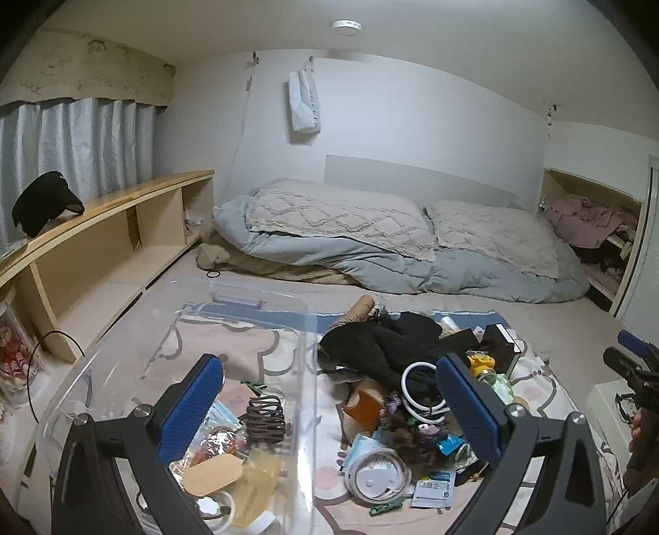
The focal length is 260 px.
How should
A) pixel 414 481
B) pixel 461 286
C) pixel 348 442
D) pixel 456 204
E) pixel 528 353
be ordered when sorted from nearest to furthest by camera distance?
pixel 414 481 < pixel 348 442 < pixel 528 353 < pixel 461 286 < pixel 456 204

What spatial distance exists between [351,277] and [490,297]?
0.533 meters

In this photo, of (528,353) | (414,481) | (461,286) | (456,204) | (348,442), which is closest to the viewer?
(414,481)

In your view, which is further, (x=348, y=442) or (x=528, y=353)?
(x=528, y=353)

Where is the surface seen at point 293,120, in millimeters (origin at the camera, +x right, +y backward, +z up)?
(-152, -962, 628)

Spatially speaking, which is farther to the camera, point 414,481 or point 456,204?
point 456,204

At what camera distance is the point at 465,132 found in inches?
40.88

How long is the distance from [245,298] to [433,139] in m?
1.139

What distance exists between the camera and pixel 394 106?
100.2 cm

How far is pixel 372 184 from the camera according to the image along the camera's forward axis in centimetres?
116.4

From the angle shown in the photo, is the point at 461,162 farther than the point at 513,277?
Yes

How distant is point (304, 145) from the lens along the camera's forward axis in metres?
1.082

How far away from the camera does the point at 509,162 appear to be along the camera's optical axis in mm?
1092

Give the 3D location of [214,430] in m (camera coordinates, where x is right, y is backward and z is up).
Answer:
(-0.175, -0.303, -0.243)

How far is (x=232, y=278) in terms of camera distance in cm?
79.4

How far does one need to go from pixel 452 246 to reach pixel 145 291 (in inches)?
41.34

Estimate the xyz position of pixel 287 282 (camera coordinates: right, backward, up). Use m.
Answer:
(-0.138, -0.830, -0.048)

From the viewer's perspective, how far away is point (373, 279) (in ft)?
2.690

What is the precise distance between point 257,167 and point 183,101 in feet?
1.831

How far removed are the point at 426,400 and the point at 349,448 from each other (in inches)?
5.90

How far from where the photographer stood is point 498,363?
43.7 cm

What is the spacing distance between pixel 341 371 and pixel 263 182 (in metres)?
0.992

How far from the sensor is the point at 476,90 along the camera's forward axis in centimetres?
93.4
